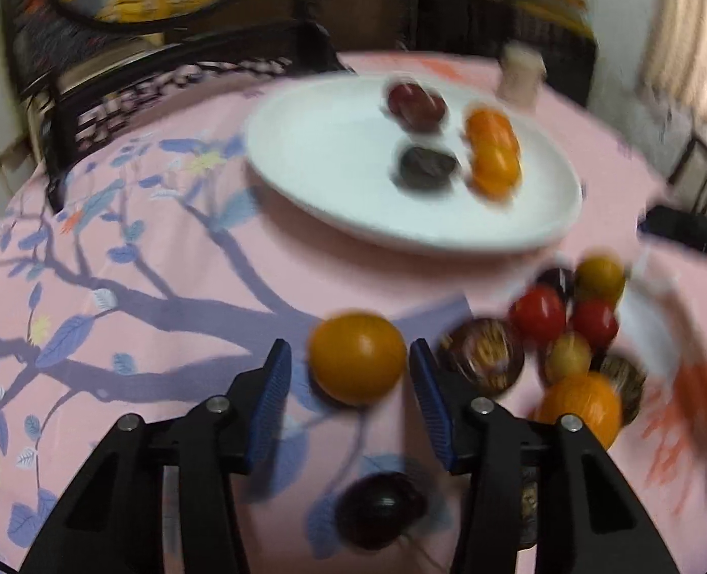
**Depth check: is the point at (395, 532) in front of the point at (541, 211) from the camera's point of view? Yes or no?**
Yes.

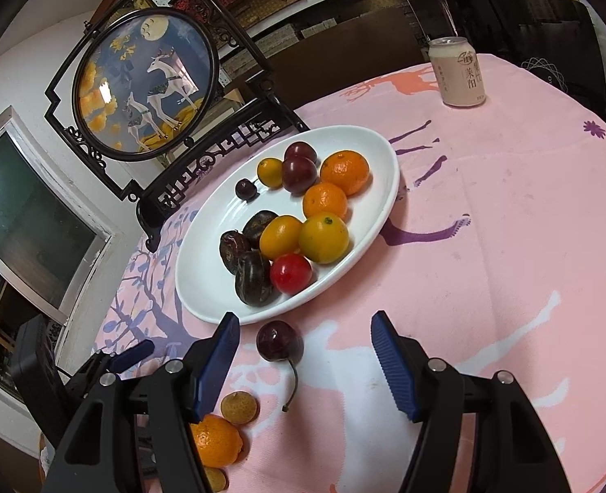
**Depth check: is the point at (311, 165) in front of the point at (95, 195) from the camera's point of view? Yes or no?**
Yes.

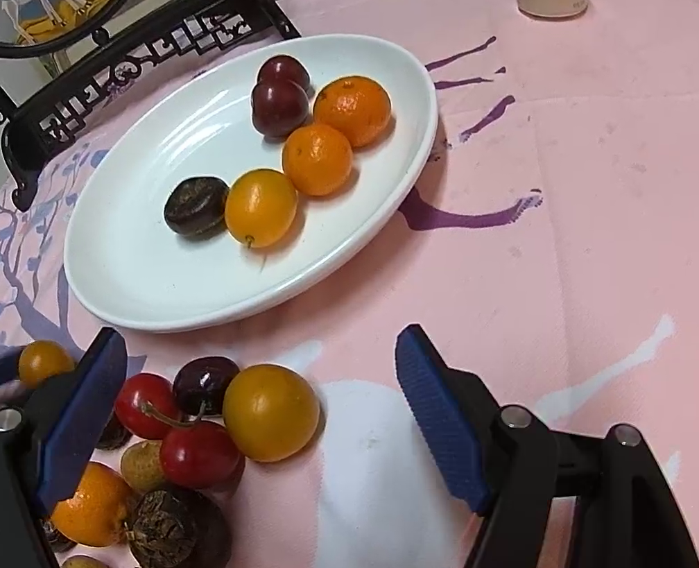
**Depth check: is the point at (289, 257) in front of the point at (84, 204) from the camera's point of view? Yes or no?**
Yes.

